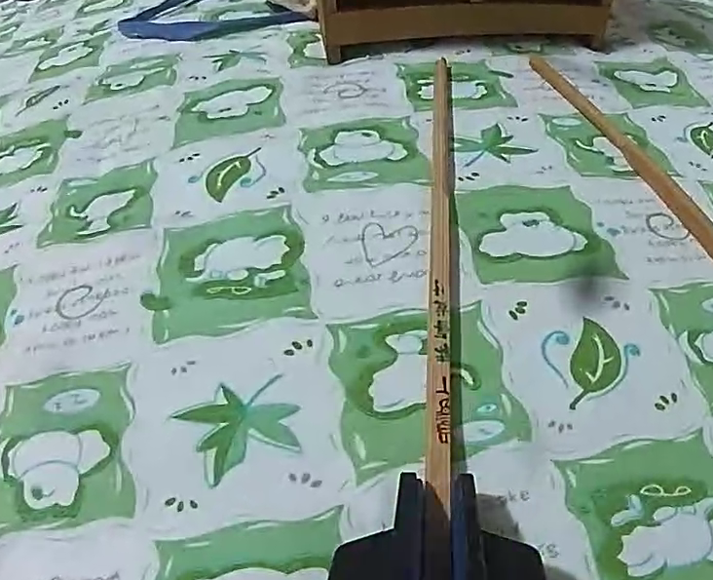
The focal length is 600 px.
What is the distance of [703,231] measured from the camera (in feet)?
0.569

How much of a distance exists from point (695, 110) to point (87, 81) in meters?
0.285

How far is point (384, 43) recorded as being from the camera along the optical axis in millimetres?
269

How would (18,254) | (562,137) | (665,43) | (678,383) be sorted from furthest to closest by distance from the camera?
(665,43), (562,137), (18,254), (678,383)

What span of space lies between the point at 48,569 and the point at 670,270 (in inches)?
7.46

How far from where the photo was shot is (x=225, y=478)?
130mm

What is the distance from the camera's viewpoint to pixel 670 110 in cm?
22.6

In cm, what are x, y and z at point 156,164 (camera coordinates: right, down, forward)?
(-7.5, -4.7, 21.1)

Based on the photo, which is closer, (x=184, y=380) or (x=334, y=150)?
(x=184, y=380)

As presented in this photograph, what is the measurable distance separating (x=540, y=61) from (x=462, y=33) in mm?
39

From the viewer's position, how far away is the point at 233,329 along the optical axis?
0.158 m

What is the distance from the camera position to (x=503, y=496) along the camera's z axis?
12.3 cm

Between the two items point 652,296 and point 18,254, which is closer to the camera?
point 652,296

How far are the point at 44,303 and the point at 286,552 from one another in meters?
0.109

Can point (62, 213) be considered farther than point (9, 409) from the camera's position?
Yes

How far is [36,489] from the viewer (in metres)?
0.128

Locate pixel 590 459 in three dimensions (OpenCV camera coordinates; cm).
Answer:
(5.4, 3.9, 12.7)

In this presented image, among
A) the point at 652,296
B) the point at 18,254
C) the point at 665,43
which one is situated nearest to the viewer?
the point at 652,296

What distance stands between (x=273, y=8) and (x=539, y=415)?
0.871 ft

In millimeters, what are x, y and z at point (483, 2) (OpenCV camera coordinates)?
(54, -134, 250)

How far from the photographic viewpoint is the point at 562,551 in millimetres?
113

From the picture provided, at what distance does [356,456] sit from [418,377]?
0.086ft

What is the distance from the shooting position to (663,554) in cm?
10.9
